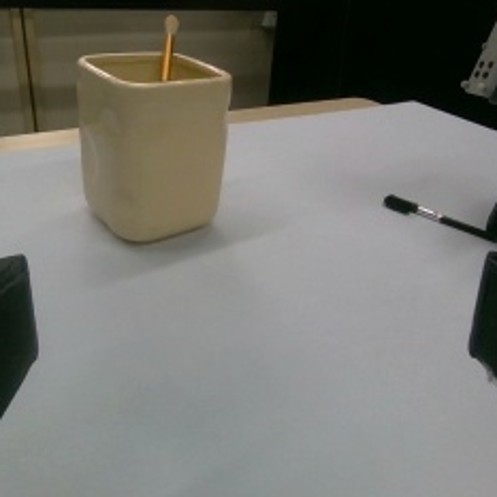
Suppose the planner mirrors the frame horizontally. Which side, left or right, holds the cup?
Right
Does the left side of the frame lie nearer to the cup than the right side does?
Yes
